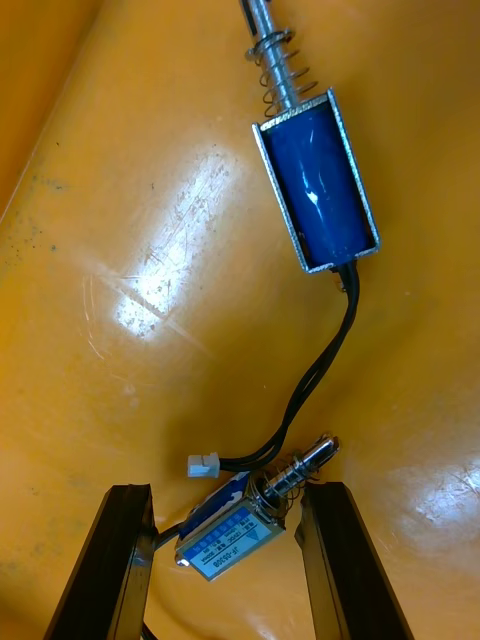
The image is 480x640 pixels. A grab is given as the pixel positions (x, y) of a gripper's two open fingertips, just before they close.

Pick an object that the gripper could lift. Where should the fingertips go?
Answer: [[180, 420], [293, 541]]

